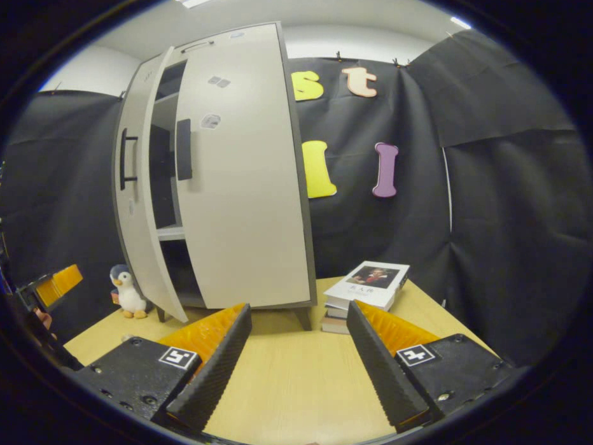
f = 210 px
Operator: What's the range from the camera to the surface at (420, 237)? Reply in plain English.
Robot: The surface at (420, 237) has a depth from the camera of 91 cm.
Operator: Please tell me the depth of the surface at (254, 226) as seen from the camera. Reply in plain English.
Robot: The surface at (254, 226) is at a depth of 40 cm.
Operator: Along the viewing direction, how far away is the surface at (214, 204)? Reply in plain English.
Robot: Looking through the camera, the surface at (214, 204) is about 38 cm away.
